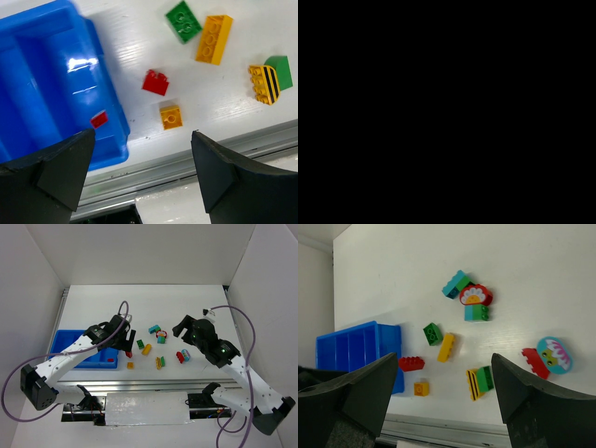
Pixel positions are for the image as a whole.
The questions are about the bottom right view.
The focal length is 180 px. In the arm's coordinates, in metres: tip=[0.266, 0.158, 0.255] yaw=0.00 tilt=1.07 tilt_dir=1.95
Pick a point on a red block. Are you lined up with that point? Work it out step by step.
Red block: pixel (533, 361)
Where the gripper would land, going straight down: (520, 353)
Offset right in the image ≈ 0.028 m
Offset up in the image ≈ -0.013 m
Image right, in the arm's axes = (cos(yaw), sin(yaw)) = (cos(0.00), sin(0.00)) = (1.000, 0.000)
Image up, in the arm's axes = (-sin(yaw), cos(yaw)) = (0.000, 1.000)
Move = offset right * image right + offset up * image up = 0.028 * (1.000, 0.000) + (-0.013) * (0.000, 1.000) = (0.028, -0.013) m
New position = tip + move = (0.266, 0.158) + (0.028, -0.013) = (0.294, 0.145) m
Distance to move = sqrt(0.028^2 + (-0.013)^2) = 0.031 m
Lined up (within 0.02 m)? 0.031 >= 0.02, so no
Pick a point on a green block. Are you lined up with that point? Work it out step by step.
Green block: pixel (486, 377)
Where the gripper would land, going straight down: (520, 353)
Offset right in the image ≈ -0.058 m
Offset up in the image ≈ -0.046 m
Image right, in the arm's axes = (cos(yaw), sin(yaw)) = (cos(0.00), sin(0.00)) = (1.000, 0.000)
Image up, in the arm's axes = (-sin(yaw), cos(yaw)) = (0.000, 1.000)
Move = offset right * image right + offset up * image up = -0.058 * (1.000, 0.000) + (-0.046) * (0.000, 1.000) = (-0.058, -0.046) m
New position = tip + move = (0.266, 0.158) + (-0.058, -0.046) = (0.208, 0.112) m
Distance to move = sqrt((-0.058)^2 + (-0.046)^2) = 0.074 m
Lined up (within 0.02 m)? 0.074 >= 0.02, so no
